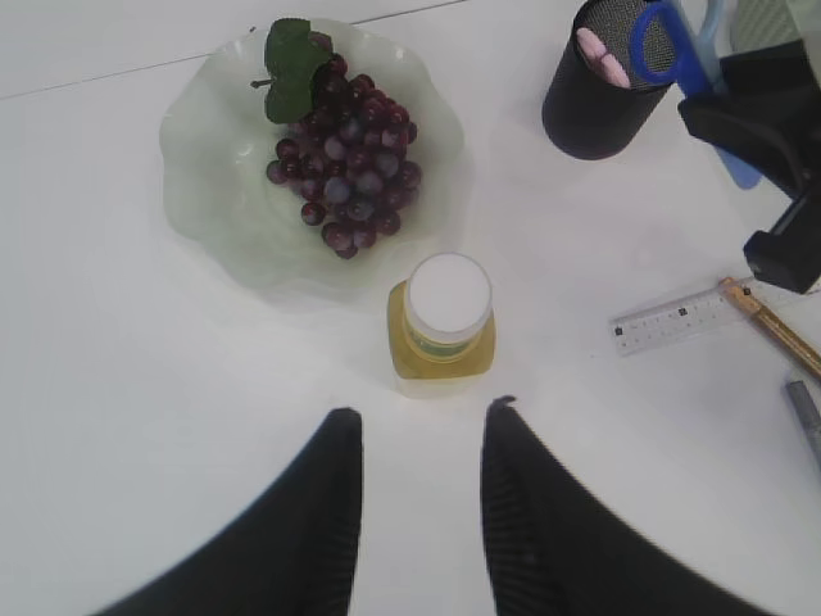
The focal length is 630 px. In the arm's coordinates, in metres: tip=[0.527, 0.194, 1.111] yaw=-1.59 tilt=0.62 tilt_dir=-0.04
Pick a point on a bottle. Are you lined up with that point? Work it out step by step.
Bottle: pixel (440, 311)
Where the gripper would land, going straight down: (407, 452)
Error right in the image: about 0.013 m
Error up in the image: about 0.060 m
Image right, in the arm's axes = (cos(yaw), sin(yaw)) = (cos(-1.59), sin(-1.59)) = (-0.019, -1.000)
Image up, in the arm's axes = (-sin(yaw), cos(yaw)) = (1.000, -0.019)
Move = error right * image right + error up * image up = 0.013 * (-0.019, -1.000) + 0.060 * (1.000, -0.019) = (0.060, -0.014) m
Goal = tip + move = (0.527, 0.194) + (0.060, -0.014) = (0.587, 0.180) m
Length of the move = sqrt(0.060^2 + (-0.014)^2) = 0.062 m
Lined up (within 0.02 m)? 0.062 >= 0.02, so no
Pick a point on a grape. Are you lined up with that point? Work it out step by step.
Grape: pixel (312, 211)
Where the gripper would land, going straight down: (407, 452)
Error right in the image: about -0.073 m
Error up in the image: about 0.175 m
Image right, in the arm's axes = (cos(yaw), sin(yaw)) = (cos(-1.59), sin(-1.59)) = (-0.019, -1.000)
Image up, in the arm's axes = (-sin(yaw), cos(yaw)) = (1.000, -0.019)
Move = error right * image right + error up * image up = -0.073 * (-0.019, -1.000) + 0.175 * (1.000, -0.019) = (0.176, 0.070) m
Goal = tip + move = (0.527, 0.194) + (0.176, 0.070) = (0.703, 0.264) m
Length of the move = sqrt(0.176^2 + 0.070^2) = 0.189 m
Lined up (within 0.02 m)? 0.189 >= 0.02, so no
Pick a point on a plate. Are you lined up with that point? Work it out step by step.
Plate: pixel (218, 137)
Where the gripper would land, going straight down: (407, 452)
Error right in the image: about -0.150 m
Error up in the image: about 0.237 m
Image right, in the arm's axes = (cos(yaw), sin(yaw)) = (cos(-1.59), sin(-1.59)) = (-0.019, -1.000)
Image up, in the arm's axes = (-sin(yaw), cos(yaw)) = (1.000, -0.019)
Move = error right * image right + error up * image up = -0.150 * (-0.019, -1.000) + 0.237 * (1.000, -0.019) = (0.240, 0.145) m
Goal = tip + move = (0.527, 0.194) + (0.240, 0.145) = (0.767, 0.339) m
Length of the move = sqrt(0.240^2 + 0.145^2) = 0.280 m
Lined up (within 0.02 m)? 0.280 >= 0.02, so no
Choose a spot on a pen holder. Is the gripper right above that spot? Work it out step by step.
Pen holder: pixel (594, 116)
Where the gripper would land, going straight down: (407, 452)
Error right in the image: about 0.133 m
Error up in the image: about 0.237 m
Image right, in the arm's axes = (cos(yaw), sin(yaw)) = (cos(-1.59), sin(-1.59)) = (-0.019, -1.000)
Image up, in the arm's axes = (-sin(yaw), cos(yaw)) = (1.000, -0.019)
Move = error right * image right + error up * image up = 0.133 * (-0.019, -1.000) + 0.237 * (1.000, -0.019) = (0.234, -0.138) m
Goal = tip + move = (0.527, 0.194) + (0.234, -0.138) = (0.761, 0.056) m
Length of the move = sqrt(0.234^2 + (-0.138)^2) = 0.272 m
Lined up (within 0.02 m)? 0.272 >= 0.02, so no
